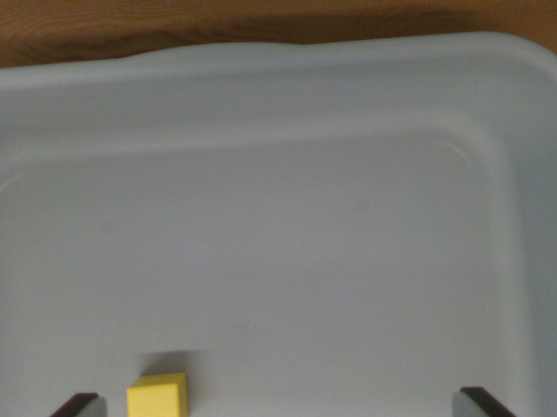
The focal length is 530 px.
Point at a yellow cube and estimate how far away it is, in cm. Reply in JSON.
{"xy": [157, 396], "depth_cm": 46.1}
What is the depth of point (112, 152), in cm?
51.6
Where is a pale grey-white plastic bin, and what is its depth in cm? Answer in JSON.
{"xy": [287, 78], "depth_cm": 45.8}
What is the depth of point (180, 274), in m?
0.512
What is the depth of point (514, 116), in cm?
49.0
